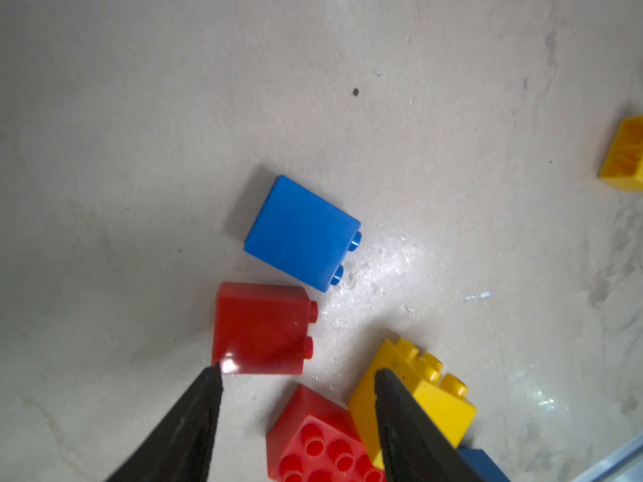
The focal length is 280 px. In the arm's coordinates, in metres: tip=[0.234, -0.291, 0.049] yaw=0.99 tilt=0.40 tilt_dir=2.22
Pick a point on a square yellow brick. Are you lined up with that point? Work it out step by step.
Square yellow brick: pixel (440, 394)
Going straight down, the gripper lands at: (291, 354)
Error right in the picture ~ 0.058 m
Error up in the picture ~ -0.012 m
Picture right, in the arm's axes = (cos(yaw), sin(yaw)) = (cos(0.99), sin(0.99)) = (0.549, 0.836)
Picture up, in the arm's axes = (-sin(yaw), cos(yaw)) = (-0.836, 0.549)
Move = error right * picture right + error up * picture up = 0.058 * (0.549, 0.836) + (-0.012) * (-0.836, 0.549) = (0.042, 0.042) m
New position = tip + move = (0.234, -0.291) + (0.042, 0.042) = (0.276, -0.249) m
Distance to move = sqrt(0.042**2 + 0.042**2) = 0.059 m
Lined up (within 0.02 m)? 0.059 >= 0.02, so no
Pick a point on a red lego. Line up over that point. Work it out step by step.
Red lego: pixel (262, 342)
Going straight down, the gripper lands at: (291, 354)
Error right in the picture ~ -0.011 m
Error up in the picture ~ 0.006 m
Picture right, in the arm's axes = (cos(yaw), sin(yaw)) = (cos(0.99), sin(0.99)) = (0.549, 0.836)
Picture up, in the arm's axes = (-sin(yaw), cos(yaw)) = (-0.836, 0.549)
Move = error right * picture right + error up * picture up = -0.011 * (0.549, 0.836) + 0.006 * (-0.836, 0.549) = (-0.011, -0.006) m
New position = tip + move = (0.234, -0.291) + (-0.011, -0.006) = (0.223, -0.297) m
Distance to move = sqrt((-0.011)**2 + (-0.006)**2) = 0.013 m
Lined up already (within 0.02 m)? 0.013 < 0.02, so yes
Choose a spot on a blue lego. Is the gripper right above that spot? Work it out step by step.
Blue lego: pixel (303, 235)
Going straight down, the gripper lands at: (291, 354)
Error right in the picture ~ 0.005 m
Error up in the picture ~ 0.047 m
Picture right, in the arm's axes = (cos(yaw), sin(yaw)) = (cos(0.99), sin(0.99)) = (0.549, 0.836)
Picture up, in the arm's axes = (-sin(yaw), cos(yaw)) = (-0.836, 0.549)
Move = error right * picture right + error up * picture up = 0.005 * (0.549, 0.836) + 0.047 * (-0.836, 0.549) = (-0.037, 0.030) m
New position = tip + move = (0.234, -0.291) + (-0.037, 0.030) = (0.197, -0.261) m
Distance to move = sqrt((-0.037)**2 + 0.030**2) = 0.048 m
Lined up (within 0.02 m)? 0.048 >= 0.02, so no
